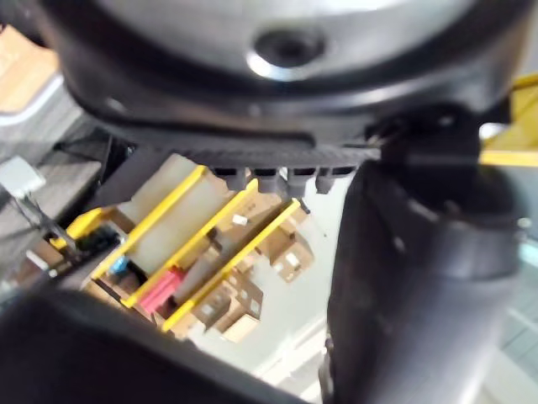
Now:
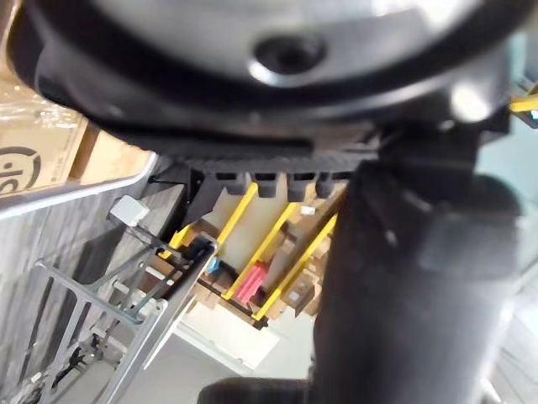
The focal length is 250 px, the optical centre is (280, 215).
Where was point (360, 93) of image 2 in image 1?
moved
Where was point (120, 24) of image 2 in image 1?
on the gripper
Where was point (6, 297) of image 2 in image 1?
out of view
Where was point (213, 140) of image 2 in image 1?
on the gripper
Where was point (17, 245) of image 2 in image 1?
out of view
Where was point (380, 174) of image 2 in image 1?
on the gripper
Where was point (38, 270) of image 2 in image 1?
out of view
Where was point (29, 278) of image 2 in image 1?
out of view
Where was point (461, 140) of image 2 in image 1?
on the gripper
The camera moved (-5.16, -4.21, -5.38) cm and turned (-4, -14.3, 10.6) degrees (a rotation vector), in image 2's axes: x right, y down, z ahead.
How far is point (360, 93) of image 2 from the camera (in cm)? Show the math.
Same point in image 1: it moved, so can't triangulate
Depth ≈ 4.2 cm
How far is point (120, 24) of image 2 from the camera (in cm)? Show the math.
Same point in image 1: it moves with the camera, so can't triangulate
Depth ≈ 3.7 cm
